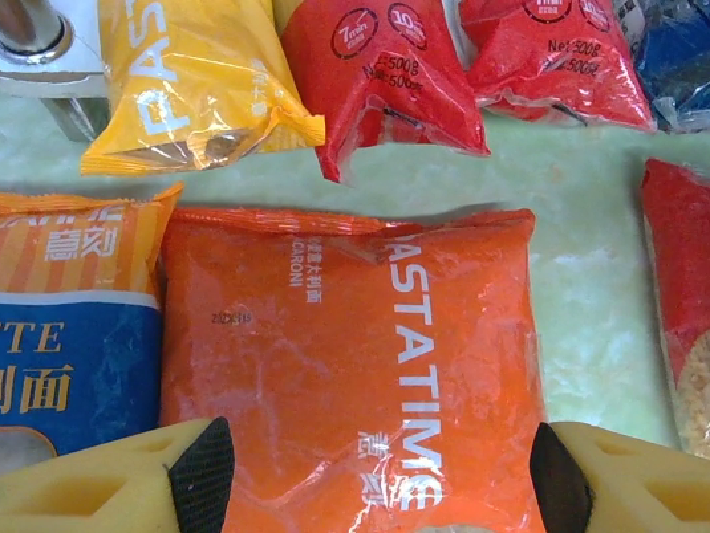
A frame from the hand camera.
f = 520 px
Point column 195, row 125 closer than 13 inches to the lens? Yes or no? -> yes
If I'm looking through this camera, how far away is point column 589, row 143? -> about 12.8 inches
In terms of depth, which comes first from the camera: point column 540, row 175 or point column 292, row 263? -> point column 292, row 263
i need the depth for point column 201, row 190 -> about 11.0 inches
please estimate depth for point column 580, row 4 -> about 8.4 inches
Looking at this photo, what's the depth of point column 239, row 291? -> about 8.5 inches
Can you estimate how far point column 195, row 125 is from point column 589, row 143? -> about 10.0 inches
